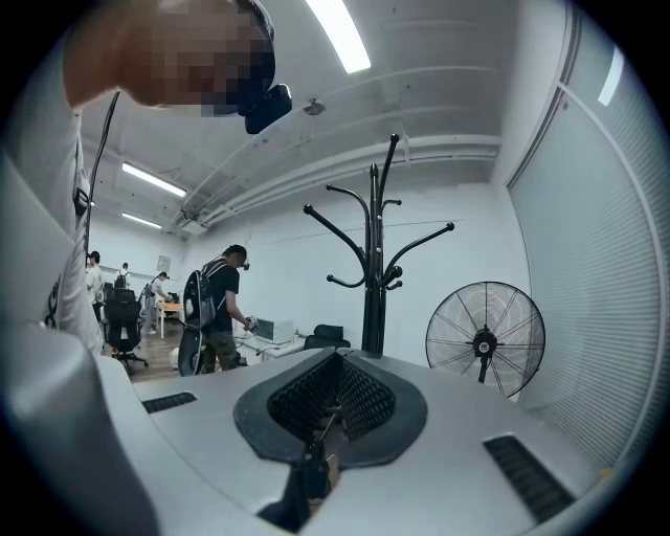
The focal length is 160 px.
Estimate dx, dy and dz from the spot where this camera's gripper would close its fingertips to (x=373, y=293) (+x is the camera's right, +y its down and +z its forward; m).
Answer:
(0.091, 0.010, 0.265)

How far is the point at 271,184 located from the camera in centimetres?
188.3

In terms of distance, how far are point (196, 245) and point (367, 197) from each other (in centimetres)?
533.9

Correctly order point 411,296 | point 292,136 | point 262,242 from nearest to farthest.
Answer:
1. point 411,296
2. point 292,136
3. point 262,242

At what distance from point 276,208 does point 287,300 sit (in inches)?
64.88

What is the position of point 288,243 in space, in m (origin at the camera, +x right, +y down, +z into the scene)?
(-0.742, -0.360, 2.279)

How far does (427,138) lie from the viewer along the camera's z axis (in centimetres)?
111.5

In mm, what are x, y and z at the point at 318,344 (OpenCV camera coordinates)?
(-205, 821, 1566)

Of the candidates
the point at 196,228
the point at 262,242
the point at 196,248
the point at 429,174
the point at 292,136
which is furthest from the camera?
the point at 196,248

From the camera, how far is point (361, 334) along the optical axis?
157.9cm

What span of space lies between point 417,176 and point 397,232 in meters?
0.849

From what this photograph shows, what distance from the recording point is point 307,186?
1.912 m

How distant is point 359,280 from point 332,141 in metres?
1.928

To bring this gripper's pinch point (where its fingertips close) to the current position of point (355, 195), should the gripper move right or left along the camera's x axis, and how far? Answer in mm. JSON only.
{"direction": "right", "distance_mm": 61}

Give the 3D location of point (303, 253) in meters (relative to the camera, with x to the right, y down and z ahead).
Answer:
(-0.479, -0.187, 2.119)

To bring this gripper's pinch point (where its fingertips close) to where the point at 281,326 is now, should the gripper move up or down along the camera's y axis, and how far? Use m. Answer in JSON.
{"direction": "down", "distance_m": 0.601}

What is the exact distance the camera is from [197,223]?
3.072 meters

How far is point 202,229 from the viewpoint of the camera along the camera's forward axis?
3.401m

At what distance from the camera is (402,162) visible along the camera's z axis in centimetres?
142.1

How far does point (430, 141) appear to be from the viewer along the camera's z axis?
44.47 inches

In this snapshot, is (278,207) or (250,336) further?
(278,207)

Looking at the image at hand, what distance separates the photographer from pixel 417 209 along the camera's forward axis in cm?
164.4

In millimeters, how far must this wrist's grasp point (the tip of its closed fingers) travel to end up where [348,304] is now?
1647

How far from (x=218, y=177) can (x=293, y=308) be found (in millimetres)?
3069

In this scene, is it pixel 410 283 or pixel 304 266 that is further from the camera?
pixel 304 266

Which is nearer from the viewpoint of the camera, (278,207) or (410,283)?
(410,283)

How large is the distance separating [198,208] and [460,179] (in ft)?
17.145
